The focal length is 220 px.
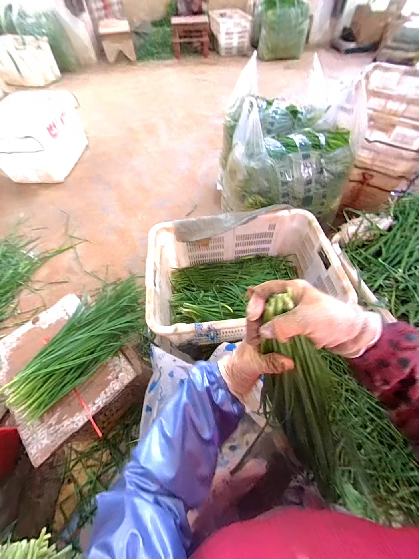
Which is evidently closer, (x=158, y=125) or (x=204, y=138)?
(x=204, y=138)

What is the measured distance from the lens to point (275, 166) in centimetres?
83.6

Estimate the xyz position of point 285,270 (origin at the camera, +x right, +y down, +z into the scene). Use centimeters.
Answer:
(33.9, -3.8, 99.4)

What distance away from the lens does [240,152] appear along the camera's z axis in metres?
0.840

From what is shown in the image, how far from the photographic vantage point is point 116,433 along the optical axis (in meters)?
0.792

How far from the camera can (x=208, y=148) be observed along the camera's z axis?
5.270ft

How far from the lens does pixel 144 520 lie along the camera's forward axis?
21.1cm

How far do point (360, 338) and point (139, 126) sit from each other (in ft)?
7.332

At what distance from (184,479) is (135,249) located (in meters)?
1.166

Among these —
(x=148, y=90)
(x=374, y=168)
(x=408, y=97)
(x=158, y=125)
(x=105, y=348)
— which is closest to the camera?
(x=105, y=348)

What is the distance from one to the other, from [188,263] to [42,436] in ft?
2.534

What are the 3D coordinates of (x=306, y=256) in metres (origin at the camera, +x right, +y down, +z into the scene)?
(0.406, -0.098, 0.927)

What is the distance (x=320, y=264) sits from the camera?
846mm

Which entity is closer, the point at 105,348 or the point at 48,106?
the point at 105,348

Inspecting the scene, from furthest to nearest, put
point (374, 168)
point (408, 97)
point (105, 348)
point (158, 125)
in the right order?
1. point (158, 125)
2. point (408, 97)
3. point (374, 168)
4. point (105, 348)

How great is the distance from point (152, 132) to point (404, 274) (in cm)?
194.1

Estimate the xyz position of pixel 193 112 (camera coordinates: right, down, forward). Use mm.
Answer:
(-134, -1420, 1888)

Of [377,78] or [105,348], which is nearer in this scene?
[105,348]

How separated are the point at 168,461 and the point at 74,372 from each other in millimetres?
510

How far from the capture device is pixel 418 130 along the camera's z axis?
0.862m

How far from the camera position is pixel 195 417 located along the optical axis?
0.967ft

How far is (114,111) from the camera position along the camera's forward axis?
1.939 m

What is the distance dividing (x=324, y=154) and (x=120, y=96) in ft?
7.116
